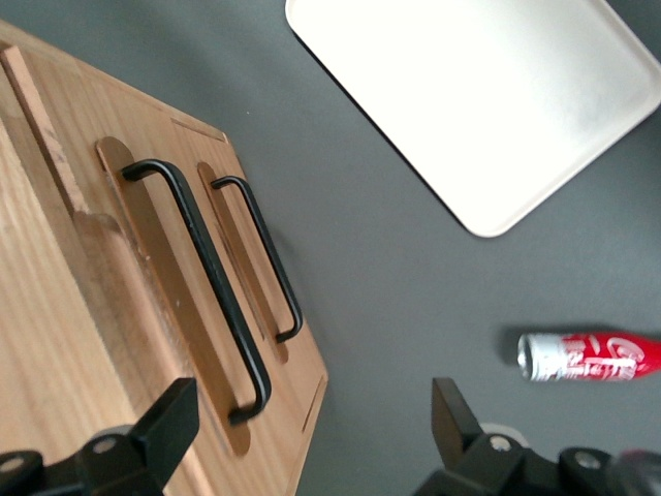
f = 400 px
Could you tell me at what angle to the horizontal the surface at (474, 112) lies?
1 deg
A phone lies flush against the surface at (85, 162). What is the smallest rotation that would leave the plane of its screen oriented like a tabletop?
90 deg
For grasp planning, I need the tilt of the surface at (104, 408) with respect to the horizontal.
6 deg
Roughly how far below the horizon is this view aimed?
80 deg
